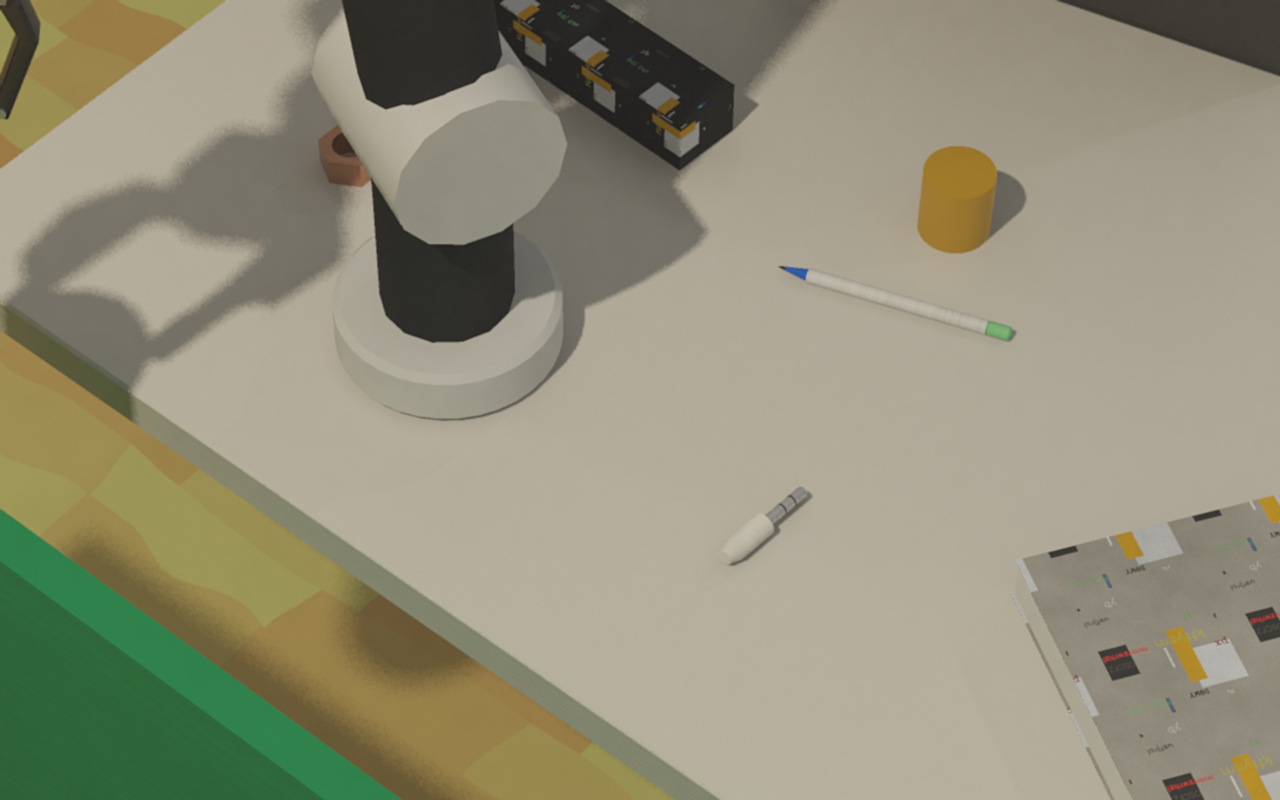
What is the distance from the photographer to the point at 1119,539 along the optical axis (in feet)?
5.448

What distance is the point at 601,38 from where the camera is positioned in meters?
1.877

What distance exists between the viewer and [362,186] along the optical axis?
1.851 m

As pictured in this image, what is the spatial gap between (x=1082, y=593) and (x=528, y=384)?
31.5 centimetres

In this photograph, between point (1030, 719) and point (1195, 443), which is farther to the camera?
point (1195, 443)

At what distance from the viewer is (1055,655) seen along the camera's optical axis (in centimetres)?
162.8

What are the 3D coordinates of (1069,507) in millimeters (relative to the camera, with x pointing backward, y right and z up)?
(-1708, 222, -56)

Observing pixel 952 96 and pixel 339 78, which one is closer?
pixel 339 78

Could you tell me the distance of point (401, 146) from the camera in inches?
62.76

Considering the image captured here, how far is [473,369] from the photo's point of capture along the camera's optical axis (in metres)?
1.718

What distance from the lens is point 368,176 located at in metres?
1.850

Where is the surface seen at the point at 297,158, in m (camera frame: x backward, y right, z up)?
(-1.865, -0.193, 0.136)

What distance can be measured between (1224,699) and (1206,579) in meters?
0.073

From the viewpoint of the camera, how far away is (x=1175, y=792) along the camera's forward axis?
1562 mm

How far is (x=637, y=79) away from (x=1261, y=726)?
524 mm

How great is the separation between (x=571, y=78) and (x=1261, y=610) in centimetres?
51.6
